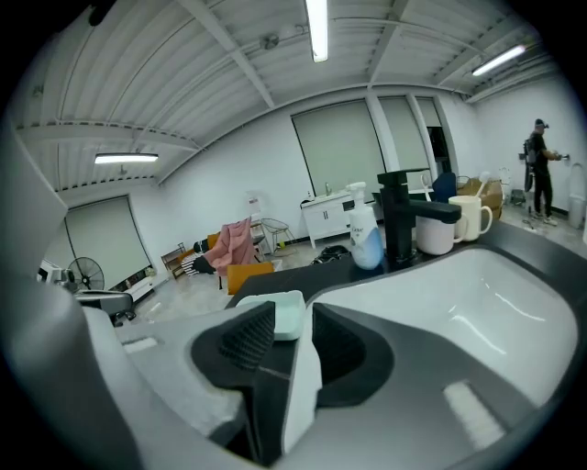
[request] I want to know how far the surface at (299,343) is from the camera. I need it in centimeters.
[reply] 16.1 centimeters.
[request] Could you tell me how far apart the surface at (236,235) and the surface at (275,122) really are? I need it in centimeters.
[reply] 235.2 centimeters.
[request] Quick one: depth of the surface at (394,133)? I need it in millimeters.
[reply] 2061 millimeters.
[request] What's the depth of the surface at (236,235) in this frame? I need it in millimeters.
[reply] 2175 millimeters.
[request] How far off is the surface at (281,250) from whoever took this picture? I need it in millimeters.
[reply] 2845 millimeters.
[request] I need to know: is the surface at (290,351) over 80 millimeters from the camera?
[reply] Yes.
